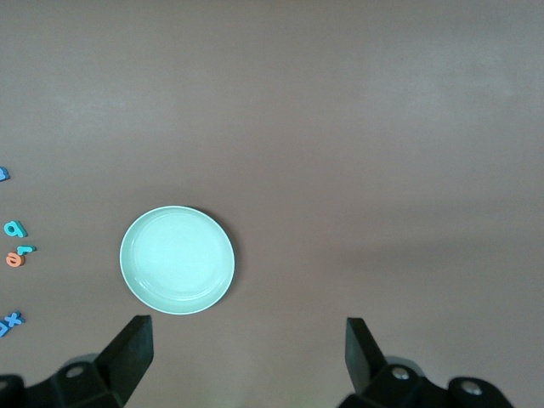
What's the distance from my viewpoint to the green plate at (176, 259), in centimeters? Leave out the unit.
58.7
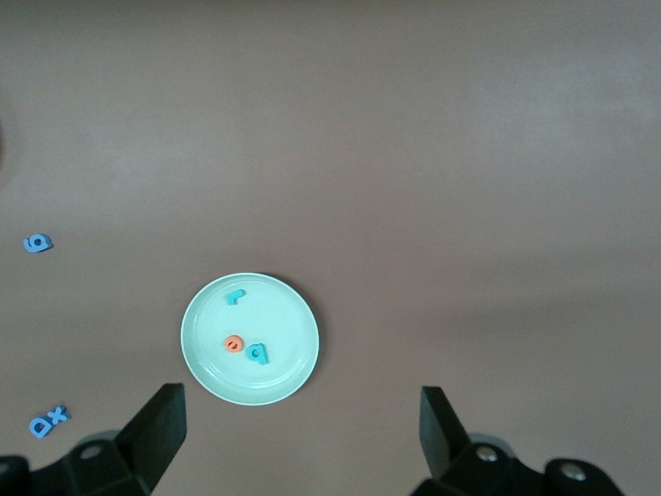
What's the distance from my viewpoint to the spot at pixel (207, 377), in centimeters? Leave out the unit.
58.7
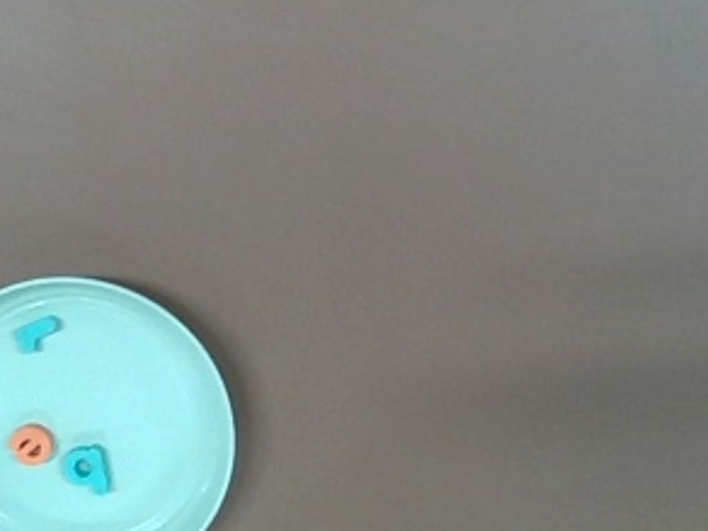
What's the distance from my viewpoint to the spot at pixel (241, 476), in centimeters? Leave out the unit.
59.3
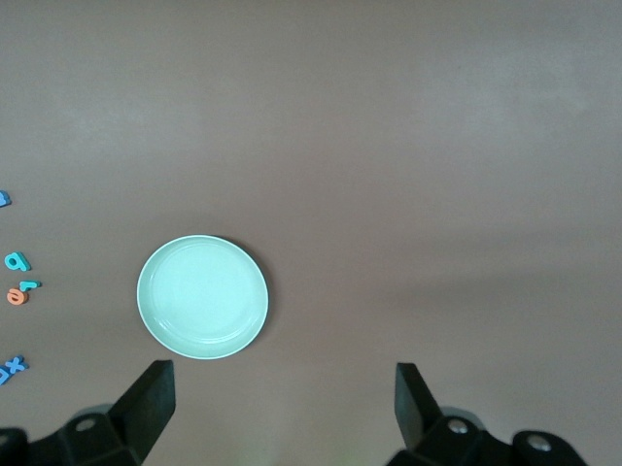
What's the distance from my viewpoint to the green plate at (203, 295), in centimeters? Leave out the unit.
58.6
